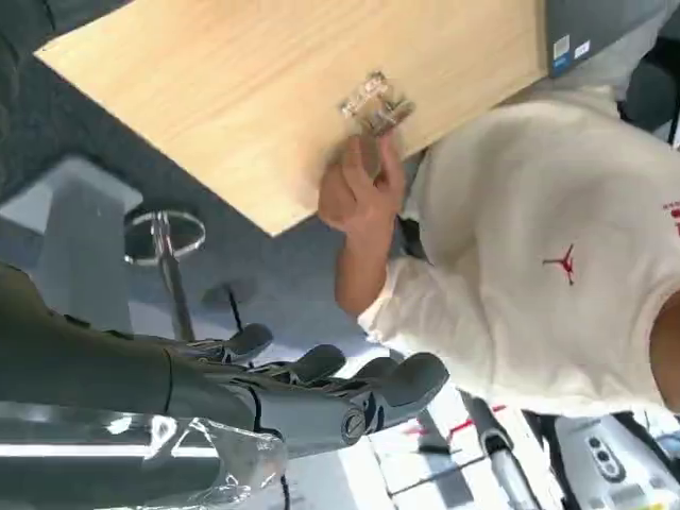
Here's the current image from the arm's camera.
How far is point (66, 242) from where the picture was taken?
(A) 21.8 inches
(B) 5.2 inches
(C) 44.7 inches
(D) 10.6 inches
C
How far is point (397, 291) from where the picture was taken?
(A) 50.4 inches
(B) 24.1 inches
B
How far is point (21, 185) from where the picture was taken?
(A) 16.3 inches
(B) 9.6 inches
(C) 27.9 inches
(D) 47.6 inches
D
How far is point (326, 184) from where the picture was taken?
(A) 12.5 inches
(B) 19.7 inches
B
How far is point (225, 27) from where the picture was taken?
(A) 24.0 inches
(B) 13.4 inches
B
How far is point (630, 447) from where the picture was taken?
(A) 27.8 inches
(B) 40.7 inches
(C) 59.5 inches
C
